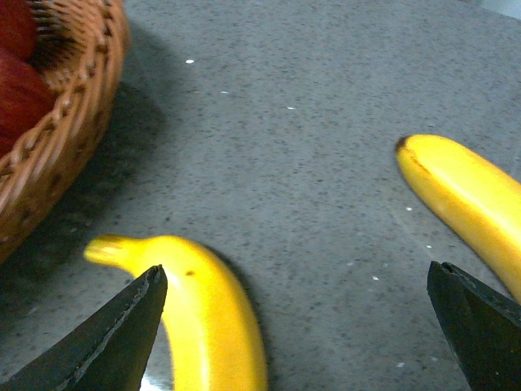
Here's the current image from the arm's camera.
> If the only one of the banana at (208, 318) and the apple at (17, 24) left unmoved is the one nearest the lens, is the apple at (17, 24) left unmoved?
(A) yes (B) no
B
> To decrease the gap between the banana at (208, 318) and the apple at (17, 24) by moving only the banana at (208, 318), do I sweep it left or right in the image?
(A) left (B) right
A
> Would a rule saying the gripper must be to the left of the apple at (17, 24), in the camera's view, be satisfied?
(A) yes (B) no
B
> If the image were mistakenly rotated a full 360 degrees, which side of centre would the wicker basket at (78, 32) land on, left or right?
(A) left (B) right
A
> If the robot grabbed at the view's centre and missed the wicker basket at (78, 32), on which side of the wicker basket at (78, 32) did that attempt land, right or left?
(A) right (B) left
A
